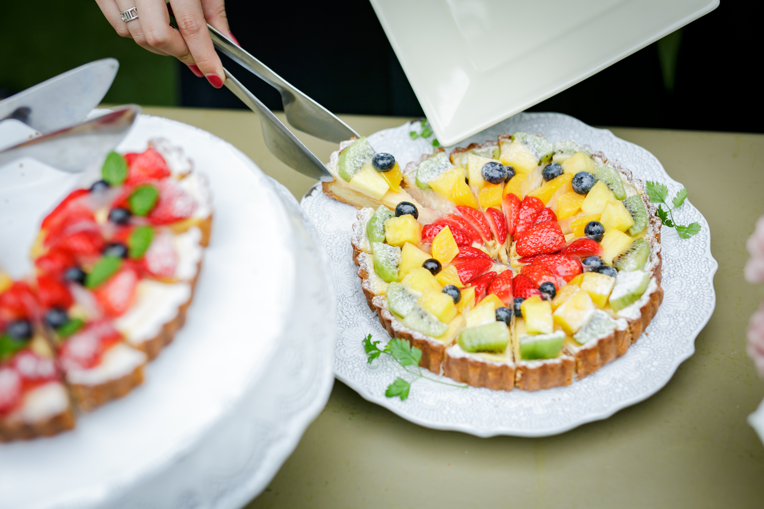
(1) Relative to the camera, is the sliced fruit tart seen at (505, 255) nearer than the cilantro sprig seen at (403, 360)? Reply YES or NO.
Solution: NO
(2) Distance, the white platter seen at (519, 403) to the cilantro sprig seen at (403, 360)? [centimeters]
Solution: 8.4
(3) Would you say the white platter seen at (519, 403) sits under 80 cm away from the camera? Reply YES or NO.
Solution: YES
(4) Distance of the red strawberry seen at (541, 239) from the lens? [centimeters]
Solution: 62.6
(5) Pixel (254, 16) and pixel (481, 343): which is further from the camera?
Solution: pixel (254, 16)
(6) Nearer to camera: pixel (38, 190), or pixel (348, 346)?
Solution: pixel (38, 190)
